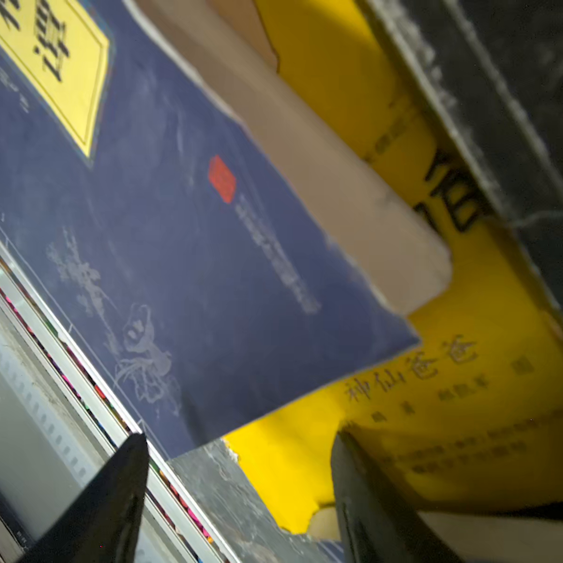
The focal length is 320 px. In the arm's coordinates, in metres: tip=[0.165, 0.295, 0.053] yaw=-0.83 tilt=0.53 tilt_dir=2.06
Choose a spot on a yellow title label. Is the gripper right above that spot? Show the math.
Yellow title label: at (47, 34)
Spot straight below the gripper: (261, 407)
Offset right in the picture ≈ -0.053 m
Offset up in the picture ≈ 0.107 m
Picture right, in the arm's axes = (cos(yaw), sin(yaw)) = (cos(-0.83), sin(-0.83)) = (0.675, -0.738)
Picture up, in the arm's axes = (-sin(yaw), cos(yaw)) = (0.738, 0.675)
Move = offset right × picture right + offset up × picture up = -0.053 × (0.675, -0.738) + 0.107 × (0.738, 0.675) = (0.043, 0.111) m
Target = tip + move = (0.165, 0.295) + (0.043, 0.111) = (0.208, 0.406) m
Length of the move = √(0.043² + 0.111²) = 0.119 m
Lined up (within 0.02 m)? 0.119 ≥ 0.02, so no
